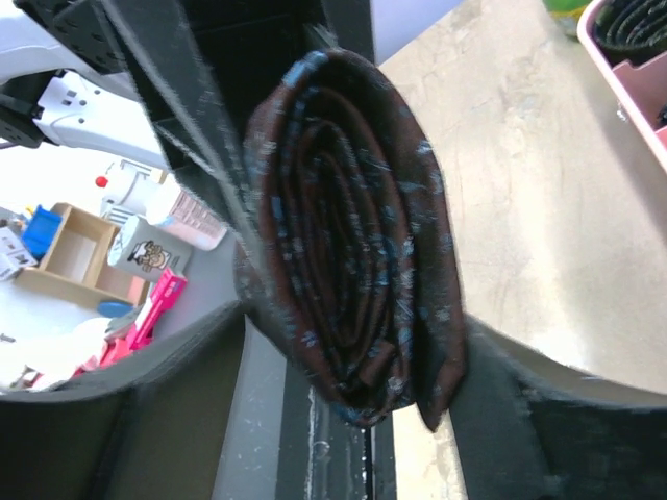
Check whether the pink tray @ (640, 88) lies right of the TCP.
[a] Yes [b] No
[a]
Would the pink tray @ (640, 88) remain out ahead of the end effector after it moves 7.6 cm forward?
[a] Yes [b] No
[a]
